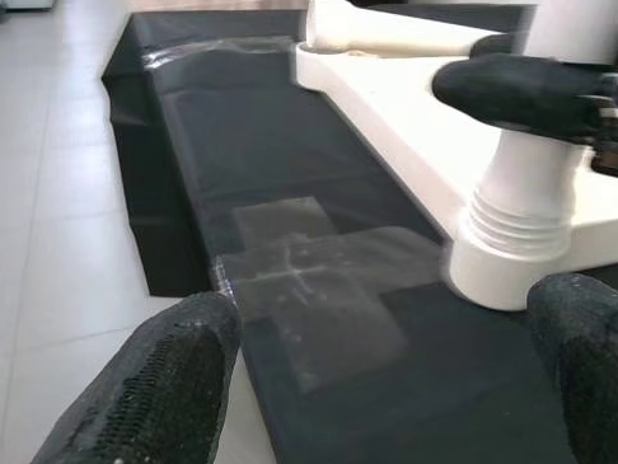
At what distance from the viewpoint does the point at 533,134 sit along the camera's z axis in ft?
0.70

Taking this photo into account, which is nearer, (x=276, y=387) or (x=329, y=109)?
(x=276, y=387)

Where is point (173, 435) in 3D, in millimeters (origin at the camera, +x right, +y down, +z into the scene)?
(-18, 27, 70)

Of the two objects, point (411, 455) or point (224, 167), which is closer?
point (411, 455)

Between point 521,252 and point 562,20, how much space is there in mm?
109

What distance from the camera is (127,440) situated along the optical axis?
0.06 metres

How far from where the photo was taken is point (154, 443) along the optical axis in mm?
66

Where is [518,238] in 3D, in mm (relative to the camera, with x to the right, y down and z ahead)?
(104, 3, 251)

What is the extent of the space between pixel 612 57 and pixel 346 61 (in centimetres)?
33.9

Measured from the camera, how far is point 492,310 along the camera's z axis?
11.09 inches

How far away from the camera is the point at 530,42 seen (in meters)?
0.21

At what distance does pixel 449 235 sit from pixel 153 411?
293 mm

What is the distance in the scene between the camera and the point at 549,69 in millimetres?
198

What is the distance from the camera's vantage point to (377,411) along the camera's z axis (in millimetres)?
228

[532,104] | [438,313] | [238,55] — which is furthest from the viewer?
[238,55]

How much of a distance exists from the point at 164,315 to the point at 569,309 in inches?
2.65

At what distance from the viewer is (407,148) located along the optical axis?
0.37m

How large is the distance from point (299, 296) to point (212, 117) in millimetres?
245

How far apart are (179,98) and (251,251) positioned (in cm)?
25.0

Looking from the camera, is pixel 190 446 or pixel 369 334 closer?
pixel 190 446

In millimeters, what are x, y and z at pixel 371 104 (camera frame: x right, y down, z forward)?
(52, -105, 430)

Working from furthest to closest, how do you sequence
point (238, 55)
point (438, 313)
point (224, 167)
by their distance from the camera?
point (238, 55) > point (224, 167) > point (438, 313)

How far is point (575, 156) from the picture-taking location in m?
0.23
